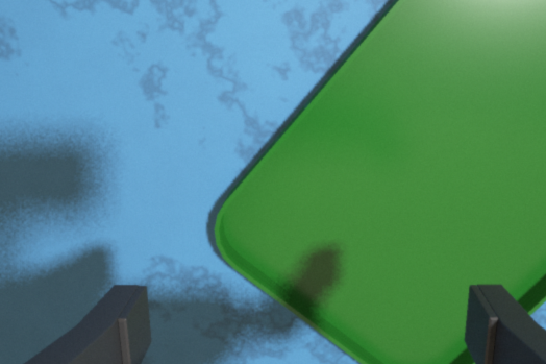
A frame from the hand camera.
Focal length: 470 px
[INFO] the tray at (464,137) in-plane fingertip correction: 74 millimeters to the right, 33 millimeters up
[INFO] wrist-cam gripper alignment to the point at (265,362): 24 millimeters to the left, 93 millimeters down
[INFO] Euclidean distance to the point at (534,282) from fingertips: 152 millimeters
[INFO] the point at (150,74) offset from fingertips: 73 millimeters to the left, 62 millimeters up, 93 millimeters forward
